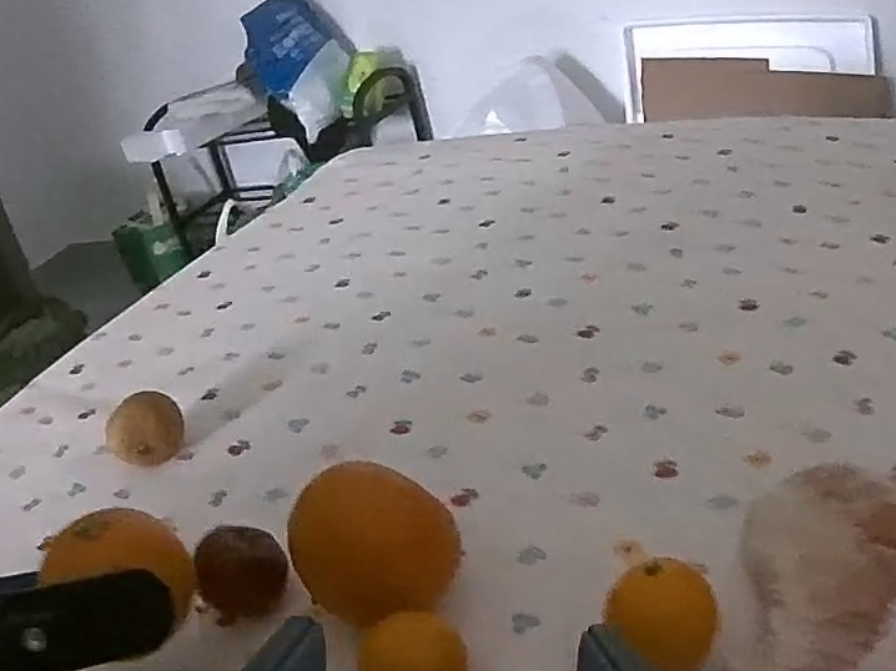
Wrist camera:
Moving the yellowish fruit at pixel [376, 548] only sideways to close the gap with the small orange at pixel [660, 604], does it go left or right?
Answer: right
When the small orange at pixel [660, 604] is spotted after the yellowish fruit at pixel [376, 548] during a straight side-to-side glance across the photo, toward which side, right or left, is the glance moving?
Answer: right
